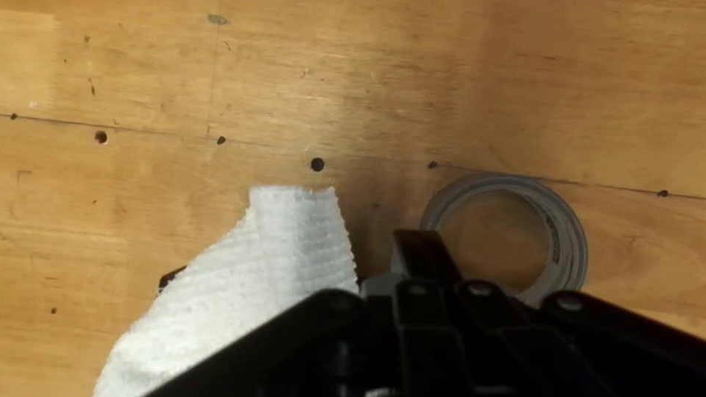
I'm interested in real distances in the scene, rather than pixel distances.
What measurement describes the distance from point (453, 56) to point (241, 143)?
0.504 feet

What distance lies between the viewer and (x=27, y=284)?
390mm

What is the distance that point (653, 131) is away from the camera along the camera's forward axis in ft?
1.16

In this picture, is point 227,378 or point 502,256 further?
point 502,256

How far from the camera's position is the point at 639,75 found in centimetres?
35.1

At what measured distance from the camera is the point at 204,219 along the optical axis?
0.38m

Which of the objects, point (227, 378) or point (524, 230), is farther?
point (524, 230)

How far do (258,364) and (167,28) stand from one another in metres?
0.33

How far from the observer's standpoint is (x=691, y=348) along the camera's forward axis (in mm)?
109

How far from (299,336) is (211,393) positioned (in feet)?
0.07

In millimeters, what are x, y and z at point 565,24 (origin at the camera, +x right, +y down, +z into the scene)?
(134, -110, 351)

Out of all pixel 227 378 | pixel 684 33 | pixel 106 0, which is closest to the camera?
pixel 227 378

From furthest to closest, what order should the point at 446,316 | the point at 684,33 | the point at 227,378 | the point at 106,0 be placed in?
the point at 106,0 > the point at 684,33 > the point at 446,316 > the point at 227,378

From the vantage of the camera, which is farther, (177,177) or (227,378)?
(177,177)

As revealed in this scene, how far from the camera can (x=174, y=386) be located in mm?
92

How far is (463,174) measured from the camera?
36.4 cm

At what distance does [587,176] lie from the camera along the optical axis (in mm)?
358

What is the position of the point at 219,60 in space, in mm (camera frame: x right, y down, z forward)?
(-93, -95, 370)

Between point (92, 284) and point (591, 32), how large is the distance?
38.2 cm

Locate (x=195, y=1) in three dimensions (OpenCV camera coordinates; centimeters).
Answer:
(-10.9, -13.6, 36.8)

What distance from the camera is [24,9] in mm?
378

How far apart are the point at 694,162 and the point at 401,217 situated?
0.606 ft

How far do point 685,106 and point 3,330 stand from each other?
0.50 meters
